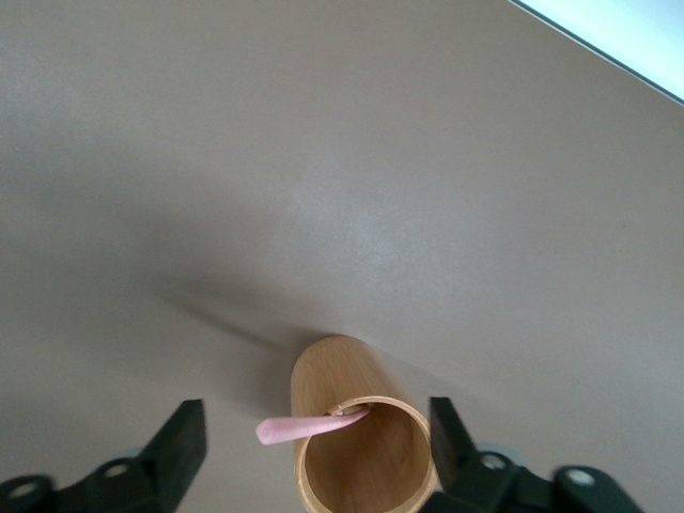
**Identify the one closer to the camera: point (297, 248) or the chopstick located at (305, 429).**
chopstick located at (305, 429)

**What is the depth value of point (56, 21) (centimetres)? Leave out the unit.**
29.0

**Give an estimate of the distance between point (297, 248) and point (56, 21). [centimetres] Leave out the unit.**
23.3

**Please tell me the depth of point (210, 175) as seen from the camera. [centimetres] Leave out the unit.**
31.4

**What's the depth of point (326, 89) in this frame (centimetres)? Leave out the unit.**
31.8

